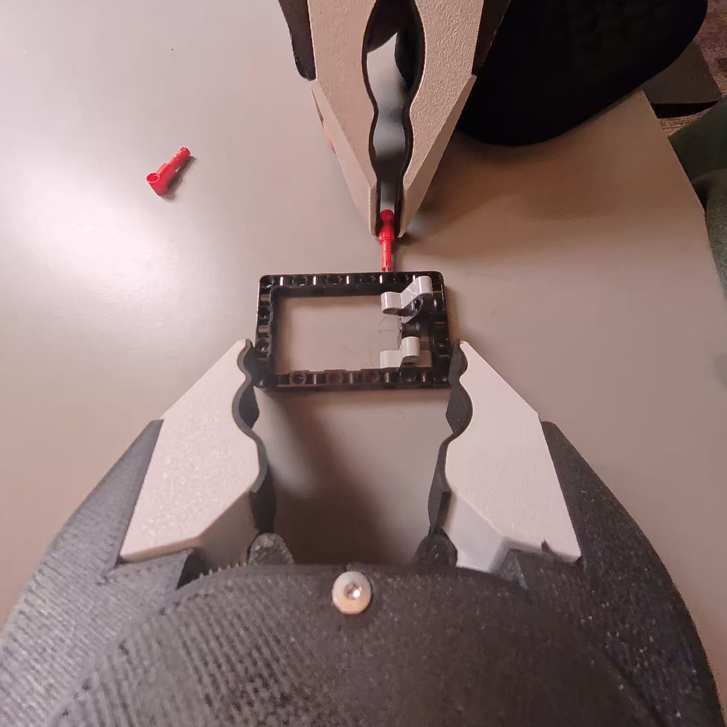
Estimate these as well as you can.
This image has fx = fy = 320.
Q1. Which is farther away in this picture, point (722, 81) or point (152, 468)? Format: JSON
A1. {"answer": "point (722, 81)"}

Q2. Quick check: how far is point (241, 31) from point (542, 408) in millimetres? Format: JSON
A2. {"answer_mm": 300}

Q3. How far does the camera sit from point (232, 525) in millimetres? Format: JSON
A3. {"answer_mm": 64}

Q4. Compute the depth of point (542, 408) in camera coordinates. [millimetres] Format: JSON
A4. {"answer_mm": 147}

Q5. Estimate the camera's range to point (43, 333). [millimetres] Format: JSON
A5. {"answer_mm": 155}

